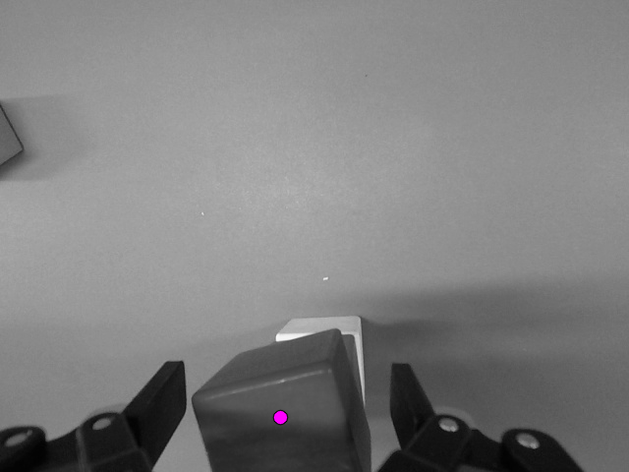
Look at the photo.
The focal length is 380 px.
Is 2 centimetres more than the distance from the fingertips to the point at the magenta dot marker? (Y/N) N
